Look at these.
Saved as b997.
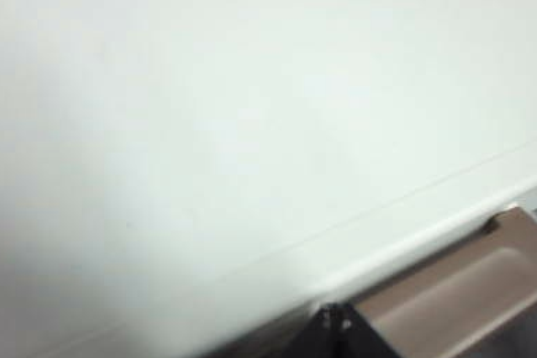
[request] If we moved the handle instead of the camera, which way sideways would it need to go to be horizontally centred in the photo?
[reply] left
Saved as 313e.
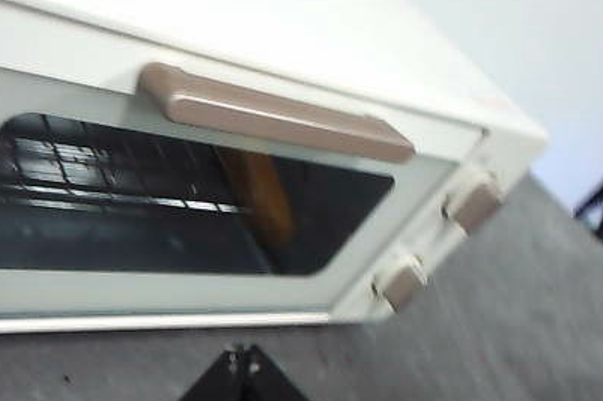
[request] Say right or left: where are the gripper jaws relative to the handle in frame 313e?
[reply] right
